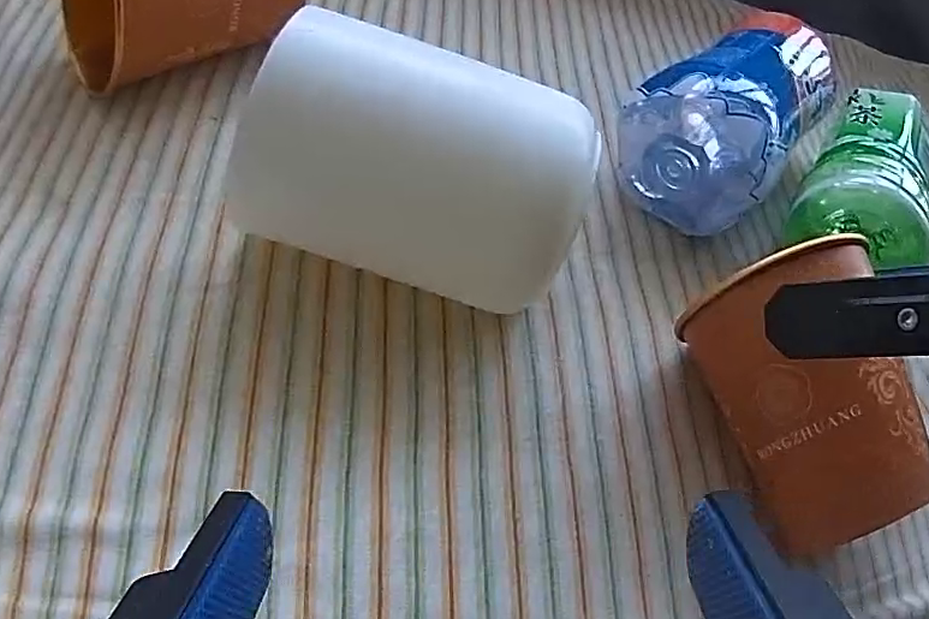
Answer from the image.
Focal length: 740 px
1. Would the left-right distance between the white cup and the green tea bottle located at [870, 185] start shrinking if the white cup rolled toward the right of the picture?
yes
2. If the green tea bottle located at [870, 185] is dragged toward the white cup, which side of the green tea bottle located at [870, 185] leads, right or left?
left
